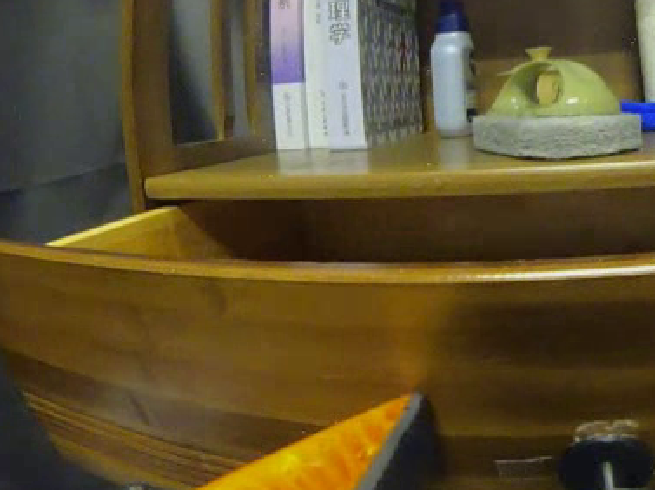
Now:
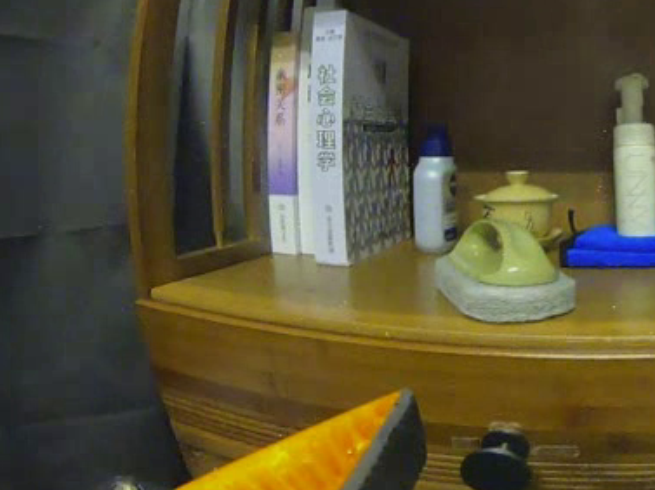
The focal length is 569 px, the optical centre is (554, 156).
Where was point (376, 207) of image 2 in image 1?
[390, 91]
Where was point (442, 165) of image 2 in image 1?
[460, 41]
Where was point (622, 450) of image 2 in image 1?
out of view
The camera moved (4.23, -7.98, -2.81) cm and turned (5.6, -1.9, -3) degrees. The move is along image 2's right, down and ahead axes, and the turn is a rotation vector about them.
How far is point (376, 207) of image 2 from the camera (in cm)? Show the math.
Match in image 1: (390, 91)
Lens distortion: too large to triangulate
Depth ≈ 52.7 cm
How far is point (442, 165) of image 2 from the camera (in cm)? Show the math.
Match in image 1: (460, 41)
Lens distortion: too large to triangulate
Depth ≈ 53.2 cm
